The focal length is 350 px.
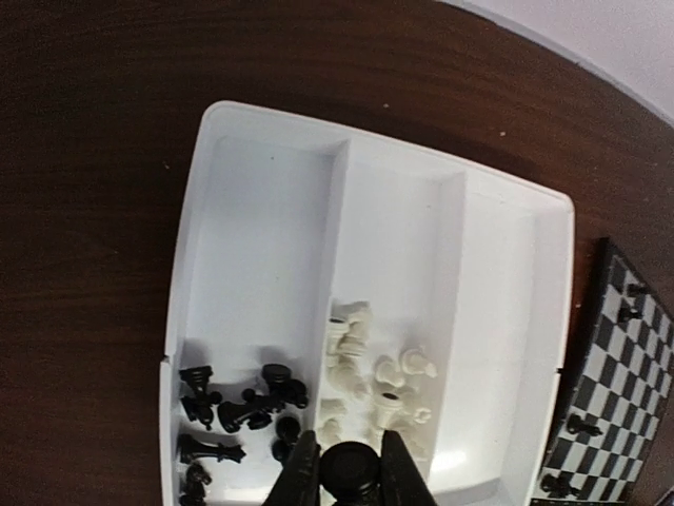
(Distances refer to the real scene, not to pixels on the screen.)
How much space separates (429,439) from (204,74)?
0.28 meters

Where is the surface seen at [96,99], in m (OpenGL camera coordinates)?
(-0.169, 0.110, -0.181)

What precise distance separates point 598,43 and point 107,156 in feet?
1.78

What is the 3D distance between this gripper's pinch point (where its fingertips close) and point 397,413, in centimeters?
13.5

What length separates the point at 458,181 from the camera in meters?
0.22

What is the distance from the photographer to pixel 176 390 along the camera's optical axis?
0.553 feet

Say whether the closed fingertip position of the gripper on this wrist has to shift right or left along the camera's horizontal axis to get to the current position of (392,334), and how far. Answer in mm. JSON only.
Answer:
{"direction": "right", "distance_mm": 29}

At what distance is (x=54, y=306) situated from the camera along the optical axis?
0.17m

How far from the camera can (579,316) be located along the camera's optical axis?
0.29m

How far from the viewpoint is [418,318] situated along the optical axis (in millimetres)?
235

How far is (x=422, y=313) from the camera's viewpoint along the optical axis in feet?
0.78

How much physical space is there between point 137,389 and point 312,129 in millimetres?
188

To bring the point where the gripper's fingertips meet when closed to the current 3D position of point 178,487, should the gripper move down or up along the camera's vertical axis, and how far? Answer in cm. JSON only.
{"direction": "down", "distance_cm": 8.6}

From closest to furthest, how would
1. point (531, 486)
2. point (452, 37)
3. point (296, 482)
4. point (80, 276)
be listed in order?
point (296, 482)
point (80, 276)
point (531, 486)
point (452, 37)

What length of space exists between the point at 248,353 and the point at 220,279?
0.05 m

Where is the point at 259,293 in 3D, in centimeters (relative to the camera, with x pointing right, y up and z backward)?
(-5.2, -1.8, -20.6)

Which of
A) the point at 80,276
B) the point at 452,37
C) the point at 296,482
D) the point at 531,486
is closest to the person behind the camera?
the point at 296,482

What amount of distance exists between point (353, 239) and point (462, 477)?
0.21 metres

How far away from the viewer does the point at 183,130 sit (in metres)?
0.20

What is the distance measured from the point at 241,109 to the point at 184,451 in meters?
0.19

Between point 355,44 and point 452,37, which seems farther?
point 452,37

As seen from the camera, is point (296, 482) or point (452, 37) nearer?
point (296, 482)

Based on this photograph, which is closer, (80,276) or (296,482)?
(296,482)

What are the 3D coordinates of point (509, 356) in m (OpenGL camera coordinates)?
(0.131, -0.076, -0.259)

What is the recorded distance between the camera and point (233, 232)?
203 millimetres

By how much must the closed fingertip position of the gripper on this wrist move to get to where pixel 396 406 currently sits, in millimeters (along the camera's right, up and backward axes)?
(31, -38, -118)

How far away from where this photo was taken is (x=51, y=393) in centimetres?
16.3
